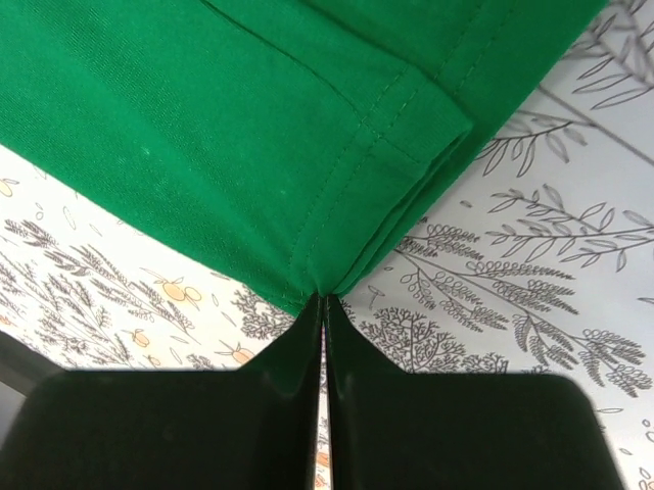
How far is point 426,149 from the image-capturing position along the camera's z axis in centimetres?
10.4

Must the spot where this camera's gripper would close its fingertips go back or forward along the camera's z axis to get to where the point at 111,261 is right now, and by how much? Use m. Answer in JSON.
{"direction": "forward", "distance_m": 0.037}

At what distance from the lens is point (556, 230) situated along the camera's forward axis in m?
0.106

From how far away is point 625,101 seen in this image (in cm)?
8.4

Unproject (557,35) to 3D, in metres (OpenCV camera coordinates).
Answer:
(0.047, -0.044, 0.081)

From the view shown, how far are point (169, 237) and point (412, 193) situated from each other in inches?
3.82

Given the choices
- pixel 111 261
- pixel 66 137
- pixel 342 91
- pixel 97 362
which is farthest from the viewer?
pixel 97 362

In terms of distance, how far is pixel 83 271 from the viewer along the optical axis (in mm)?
201

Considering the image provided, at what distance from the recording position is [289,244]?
0.461ft

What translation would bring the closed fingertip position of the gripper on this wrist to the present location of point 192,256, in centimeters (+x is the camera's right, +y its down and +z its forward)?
(-5.2, -1.6, 1.0)

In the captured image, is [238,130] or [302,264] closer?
[238,130]

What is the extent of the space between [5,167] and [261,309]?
0.125 metres

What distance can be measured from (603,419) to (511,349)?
1.79 inches

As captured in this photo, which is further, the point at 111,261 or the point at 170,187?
the point at 111,261

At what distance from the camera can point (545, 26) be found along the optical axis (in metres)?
0.081

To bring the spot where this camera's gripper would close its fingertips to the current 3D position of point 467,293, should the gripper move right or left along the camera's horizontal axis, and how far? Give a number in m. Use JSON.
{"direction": "right", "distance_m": 0.047}

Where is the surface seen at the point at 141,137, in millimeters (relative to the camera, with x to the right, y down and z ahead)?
(-64, -39, 137)

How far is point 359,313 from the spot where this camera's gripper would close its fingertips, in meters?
0.015

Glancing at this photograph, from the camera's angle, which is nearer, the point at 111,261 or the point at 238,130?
the point at 238,130

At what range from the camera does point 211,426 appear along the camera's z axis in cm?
3.1

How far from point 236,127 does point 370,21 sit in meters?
0.050

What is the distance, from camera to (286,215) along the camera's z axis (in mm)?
135

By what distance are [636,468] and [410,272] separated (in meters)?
0.123

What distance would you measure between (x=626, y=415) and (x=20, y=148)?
245mm

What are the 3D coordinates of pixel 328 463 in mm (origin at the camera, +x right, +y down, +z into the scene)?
(0, 34, 64)

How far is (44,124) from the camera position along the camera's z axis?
0.476 feet

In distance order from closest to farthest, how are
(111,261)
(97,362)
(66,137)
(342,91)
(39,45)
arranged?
1. (342,91)
2. (39,45)
3. (66,137)
4. (111,261)
5. (97,362)
